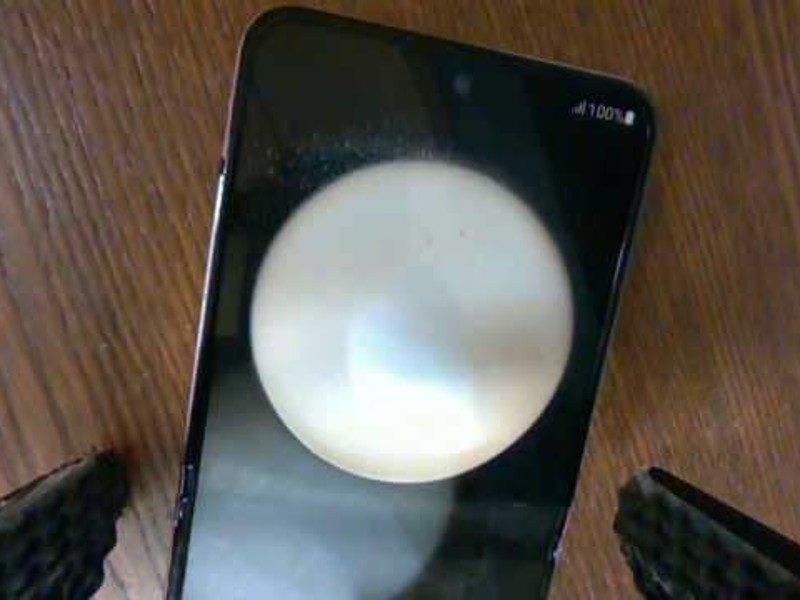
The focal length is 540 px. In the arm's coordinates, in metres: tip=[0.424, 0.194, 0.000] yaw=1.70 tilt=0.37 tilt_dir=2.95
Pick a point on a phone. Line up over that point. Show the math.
Phone: at (364, 94)
Going straight down, the gripper lands at: (374, 488)
Gap right in the image ≈ -0.002 m
Gap up in the image ≈ 0.068 m
Image right, in the arm's axes = (cos(yaw), sin(yaw)) = (cos(1.70), sin(1.70)) = (-0.129, 0.992)
Image up, in the arm's axes = (-sin(yaw), cos(yaw)) = (-0.992, -0.129)
Move = gap right × image right + gap up × image up = -0.002 × (-0.129, 0.992) + 0.068 × (-0.992, -0.129) = (-0.067, -0.011) m
Target = tip + move = (0.424, 0.194) + (-0.067, -0.011) = (0.357, 0.183) m
Length of the move = √((-0.067)² + (-0.011)²) = 0.068 m
Lined up before moving (within 0.02 m)? 0.068 ≥ 0.02, so no
